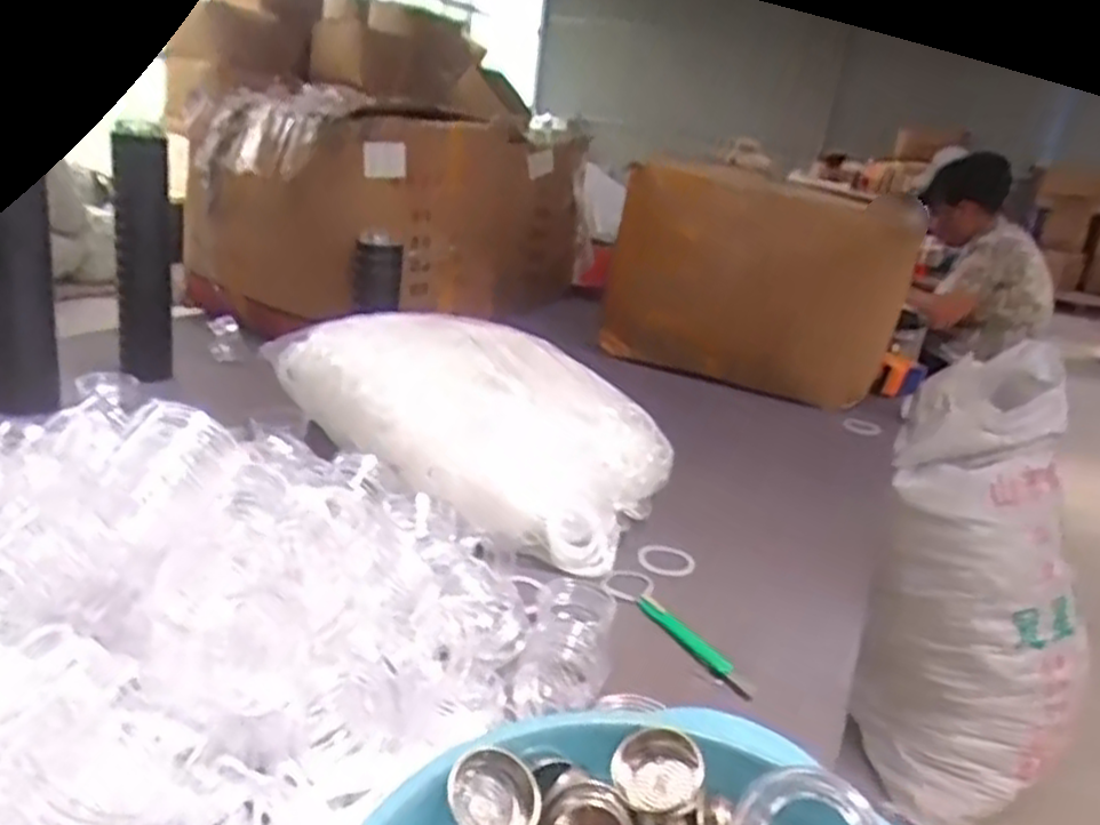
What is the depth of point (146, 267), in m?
1.091
